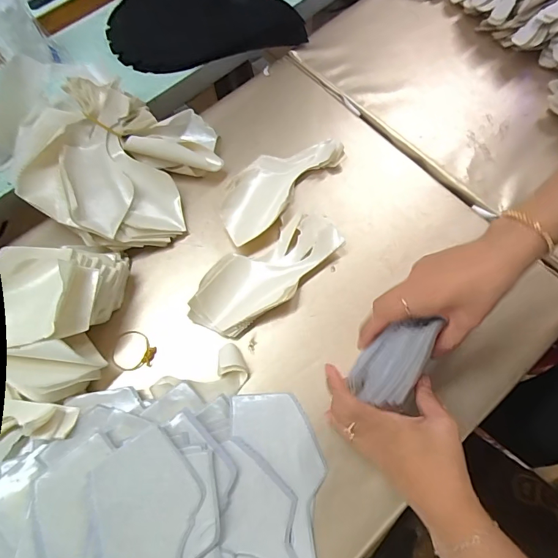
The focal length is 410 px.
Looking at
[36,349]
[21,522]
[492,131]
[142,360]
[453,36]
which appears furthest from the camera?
[453,36]

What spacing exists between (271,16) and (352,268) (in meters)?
0.390

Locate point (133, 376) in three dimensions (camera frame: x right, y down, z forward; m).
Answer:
(-0.162, 0.108, 0.449)

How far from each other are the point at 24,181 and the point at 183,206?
0.574ft

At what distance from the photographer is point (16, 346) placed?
0.393 metres

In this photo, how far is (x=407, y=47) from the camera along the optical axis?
603 millimetres

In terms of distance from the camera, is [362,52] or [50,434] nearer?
[50,434]

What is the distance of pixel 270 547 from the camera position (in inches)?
14.97

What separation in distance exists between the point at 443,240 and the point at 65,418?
1.514 ft

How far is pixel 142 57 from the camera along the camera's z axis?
0.557 m

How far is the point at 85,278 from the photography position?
15.95 inches

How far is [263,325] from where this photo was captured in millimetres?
468

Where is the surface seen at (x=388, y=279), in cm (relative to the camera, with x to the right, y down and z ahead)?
(13.4, 0.0, 49.8)

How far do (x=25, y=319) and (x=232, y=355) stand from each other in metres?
0.208

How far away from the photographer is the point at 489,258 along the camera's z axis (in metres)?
0.341

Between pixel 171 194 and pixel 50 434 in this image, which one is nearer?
pixel 50 434

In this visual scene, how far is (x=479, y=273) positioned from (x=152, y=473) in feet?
1.073

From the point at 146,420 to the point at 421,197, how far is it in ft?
1.377

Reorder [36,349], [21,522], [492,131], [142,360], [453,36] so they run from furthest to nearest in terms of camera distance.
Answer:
[453,36]
[492,131]
[142,360]
[36,349]
[21,522]

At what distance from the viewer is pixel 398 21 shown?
2.062 feet

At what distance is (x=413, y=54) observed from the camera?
1.972 ft

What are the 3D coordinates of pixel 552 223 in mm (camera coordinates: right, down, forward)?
(223, -45, 331)

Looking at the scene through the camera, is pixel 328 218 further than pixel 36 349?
Yes
